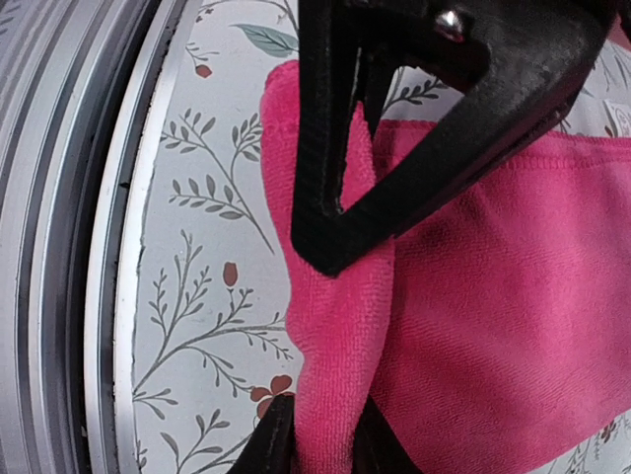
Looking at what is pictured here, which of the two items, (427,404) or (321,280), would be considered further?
(427,404)

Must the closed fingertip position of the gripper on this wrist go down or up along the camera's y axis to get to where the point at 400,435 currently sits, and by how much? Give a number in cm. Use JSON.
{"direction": "down", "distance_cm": 2.2}

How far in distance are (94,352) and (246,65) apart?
0.146m

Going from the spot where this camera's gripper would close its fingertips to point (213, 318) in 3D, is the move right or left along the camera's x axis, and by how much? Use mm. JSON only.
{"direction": "left", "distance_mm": 39}

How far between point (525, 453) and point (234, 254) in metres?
0.151

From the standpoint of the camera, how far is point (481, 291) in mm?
118

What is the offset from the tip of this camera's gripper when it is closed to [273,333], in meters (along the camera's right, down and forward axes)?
(-0.017, -0.017, 0.022)

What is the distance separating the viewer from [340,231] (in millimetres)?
74

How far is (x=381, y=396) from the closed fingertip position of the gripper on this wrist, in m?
0.027

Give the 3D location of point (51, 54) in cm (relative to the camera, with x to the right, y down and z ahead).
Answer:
(-14.6, -9.9, 12.6)

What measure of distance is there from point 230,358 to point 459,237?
96 mm

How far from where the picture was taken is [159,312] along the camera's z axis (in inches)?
4.49

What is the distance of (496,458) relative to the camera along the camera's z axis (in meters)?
0.106

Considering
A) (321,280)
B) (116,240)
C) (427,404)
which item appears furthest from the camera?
(116,240)

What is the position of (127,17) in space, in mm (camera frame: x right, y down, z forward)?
(-102, -117, 135)

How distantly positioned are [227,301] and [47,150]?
0.114m

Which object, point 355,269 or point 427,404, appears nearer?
point 355,269

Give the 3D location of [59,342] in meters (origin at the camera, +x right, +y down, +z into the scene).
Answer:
(-0.118, 0.049, 0.117)

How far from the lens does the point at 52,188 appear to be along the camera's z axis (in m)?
0.117

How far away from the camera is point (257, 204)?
12.2cm

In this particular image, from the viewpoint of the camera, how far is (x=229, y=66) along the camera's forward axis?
130 millimetres

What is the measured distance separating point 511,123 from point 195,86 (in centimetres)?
12.5

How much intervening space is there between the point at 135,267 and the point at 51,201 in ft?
0.182

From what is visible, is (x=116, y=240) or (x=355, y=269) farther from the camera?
(x=116, y=240)

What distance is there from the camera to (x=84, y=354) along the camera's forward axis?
0.125 m

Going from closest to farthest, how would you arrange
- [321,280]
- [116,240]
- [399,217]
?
[399,217] → [321,280] → [116,240]

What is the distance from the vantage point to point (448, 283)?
4.59 inches
